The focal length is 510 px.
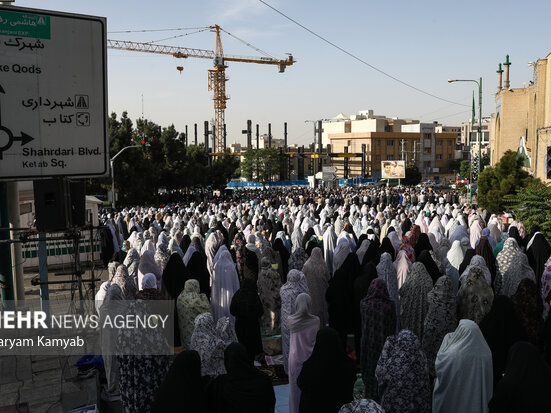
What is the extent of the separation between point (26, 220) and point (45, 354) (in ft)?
25.2

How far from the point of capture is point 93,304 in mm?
6235

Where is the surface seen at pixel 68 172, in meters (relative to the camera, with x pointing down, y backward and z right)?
(-0.35, -5.20, -2.14)

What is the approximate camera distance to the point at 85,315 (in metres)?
6.25

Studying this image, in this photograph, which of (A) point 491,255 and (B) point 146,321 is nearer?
(B) point 146,321

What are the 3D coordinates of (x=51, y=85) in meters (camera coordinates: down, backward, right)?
(-1.25, -5.17, -2.30)

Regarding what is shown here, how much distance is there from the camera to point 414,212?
17.6 metres

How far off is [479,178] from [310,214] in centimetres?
712

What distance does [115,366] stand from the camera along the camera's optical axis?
5.11m

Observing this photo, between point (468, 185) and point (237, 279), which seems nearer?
point (237, 279)

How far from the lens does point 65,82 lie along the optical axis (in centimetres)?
524

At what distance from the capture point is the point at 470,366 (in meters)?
3.76

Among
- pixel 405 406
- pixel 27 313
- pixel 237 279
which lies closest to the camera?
pixel 405 406

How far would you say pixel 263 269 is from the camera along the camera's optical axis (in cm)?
703

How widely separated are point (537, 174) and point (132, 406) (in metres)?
24.6

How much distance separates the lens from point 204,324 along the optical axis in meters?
4.27

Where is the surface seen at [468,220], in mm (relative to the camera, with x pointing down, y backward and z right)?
(398, -14605, 5484)

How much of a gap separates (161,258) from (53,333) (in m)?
2.39

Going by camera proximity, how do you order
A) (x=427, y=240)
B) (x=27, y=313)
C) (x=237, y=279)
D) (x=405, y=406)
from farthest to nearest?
(x=427, y=240), (x=237, y=279), (x=27, y=313), (x=405, y=406)

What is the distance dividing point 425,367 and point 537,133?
24146 millimetres

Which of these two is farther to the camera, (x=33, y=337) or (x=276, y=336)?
(x=276, y=336)

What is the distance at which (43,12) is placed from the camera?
4999mm

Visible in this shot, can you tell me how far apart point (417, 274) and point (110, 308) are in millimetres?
3275
